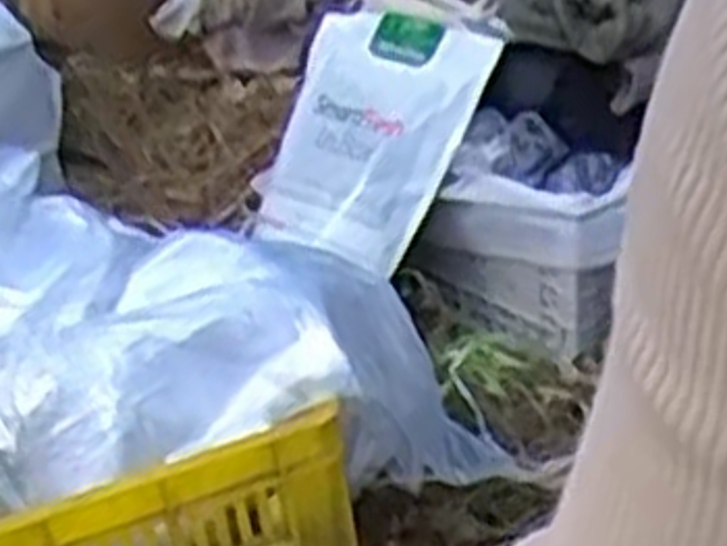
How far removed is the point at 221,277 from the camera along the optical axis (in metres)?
1.183

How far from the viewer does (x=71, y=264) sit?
4.140ft

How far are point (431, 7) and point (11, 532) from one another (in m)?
1.018

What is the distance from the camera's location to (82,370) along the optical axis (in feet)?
3.565

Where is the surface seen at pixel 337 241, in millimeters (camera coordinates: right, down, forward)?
(-30, -36, 1781)

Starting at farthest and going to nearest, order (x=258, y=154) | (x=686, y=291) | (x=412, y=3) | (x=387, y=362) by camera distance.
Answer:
(x=258, y=154) > (x=412, y=3) > (x=387, y=362) > (x=686, y=291)

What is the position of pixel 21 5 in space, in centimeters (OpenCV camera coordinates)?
(-60.7, -47.6, 275.2)

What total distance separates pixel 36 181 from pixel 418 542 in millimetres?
452

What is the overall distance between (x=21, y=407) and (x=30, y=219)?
0.799 feet

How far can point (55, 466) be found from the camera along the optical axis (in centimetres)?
107.0

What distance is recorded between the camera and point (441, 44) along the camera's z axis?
71.22 inches

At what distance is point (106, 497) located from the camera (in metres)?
1.049

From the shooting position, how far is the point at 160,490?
105.8 cm

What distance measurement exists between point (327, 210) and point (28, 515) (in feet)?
2.686

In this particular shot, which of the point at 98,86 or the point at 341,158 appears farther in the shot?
the point at 98,86

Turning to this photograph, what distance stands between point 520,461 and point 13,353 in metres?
0.490

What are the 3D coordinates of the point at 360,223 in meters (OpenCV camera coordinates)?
(-0.003, -0.058, 1.761)

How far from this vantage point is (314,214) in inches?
71.15

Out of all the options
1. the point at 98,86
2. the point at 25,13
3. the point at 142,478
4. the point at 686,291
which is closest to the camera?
the point at 686,291

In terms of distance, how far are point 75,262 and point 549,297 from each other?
673 millimetres

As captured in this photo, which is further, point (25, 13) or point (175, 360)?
point (25, 13)

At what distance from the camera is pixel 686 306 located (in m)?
0.281

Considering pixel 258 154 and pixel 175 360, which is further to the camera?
pixel 258 154
